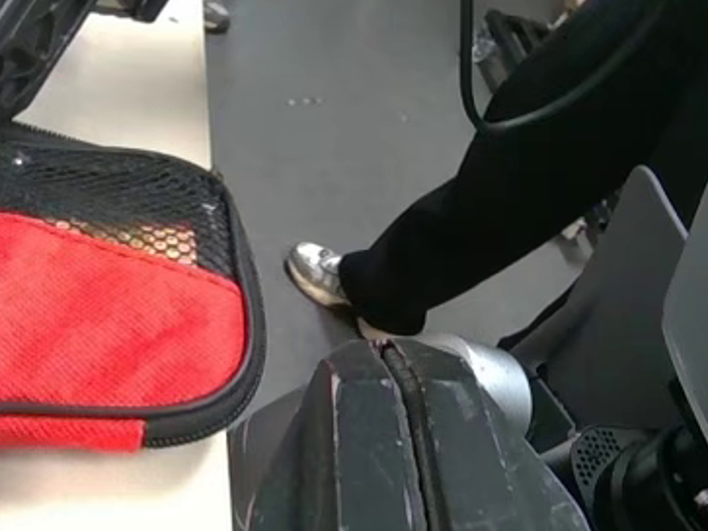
Need depth of the point at 535,489 from the camera. Use inches. Roughly is fine. Tell me briefly.
Around 3 inches.
What depth would a depth sensor at the camera report for the point at 166,475 (inches)? Roughly is fine. Answer in a sentence.
The point at 166,475 sits about 8 inches away.
Work out how far the point at 114,291 is from the camera's viewpoint. Use inches. Roughly is fine. Tell me briefly.
Maybe 9 inches.
the point at 94,389 further than 14 inches from cam
Reply YES or NO.
NO
The point at 205,457 — depth (inches)? Roughly is fine. Answer in a sentence.
It's about 9 inches away.
How far from the camera would you say the point at 2,161 is (inches)? Roughly is fine. Tell me briefly.
Looks like 10 inches.
Are the camera and the point at 14,98 more than 6 inches apart? Reply YES or NO.
YES
